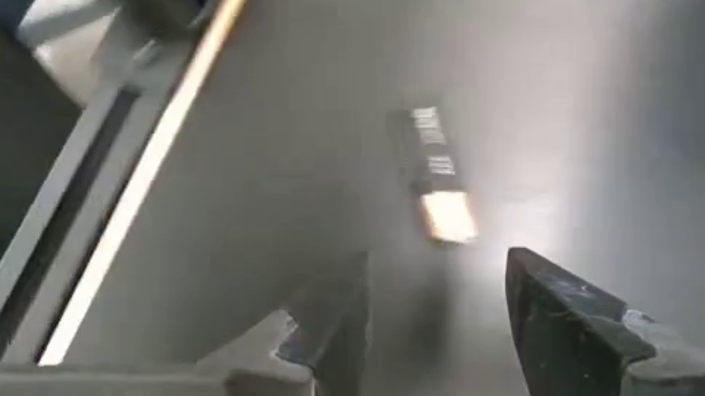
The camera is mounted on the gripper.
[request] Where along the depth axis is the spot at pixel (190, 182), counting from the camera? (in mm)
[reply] 142 millimeters.
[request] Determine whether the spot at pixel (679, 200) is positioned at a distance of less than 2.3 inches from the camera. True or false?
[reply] False.
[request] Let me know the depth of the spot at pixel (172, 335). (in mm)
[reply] 133 millimeters.
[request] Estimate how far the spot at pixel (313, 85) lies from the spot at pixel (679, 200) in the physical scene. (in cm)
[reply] 11.7 centimeters.
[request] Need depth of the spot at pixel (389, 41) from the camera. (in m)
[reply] 0.150 meters.
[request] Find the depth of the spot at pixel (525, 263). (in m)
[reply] 0.092 meters.
